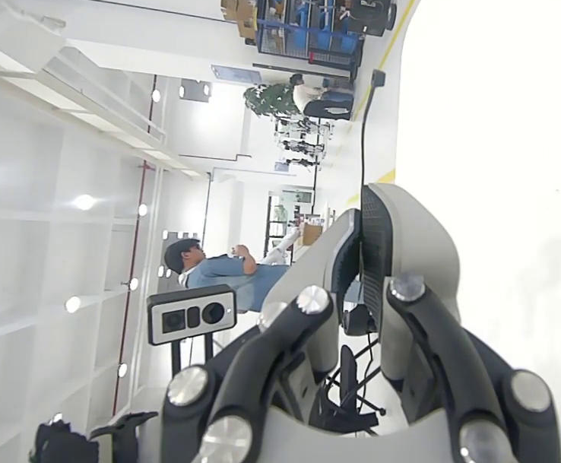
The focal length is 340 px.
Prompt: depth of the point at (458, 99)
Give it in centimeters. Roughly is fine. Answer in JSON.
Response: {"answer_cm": 32}

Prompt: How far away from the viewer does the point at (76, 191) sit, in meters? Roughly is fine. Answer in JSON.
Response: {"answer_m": 5.55}

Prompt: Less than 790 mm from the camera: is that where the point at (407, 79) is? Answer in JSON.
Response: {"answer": true}

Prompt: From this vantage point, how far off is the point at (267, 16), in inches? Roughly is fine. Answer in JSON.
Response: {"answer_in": 163}

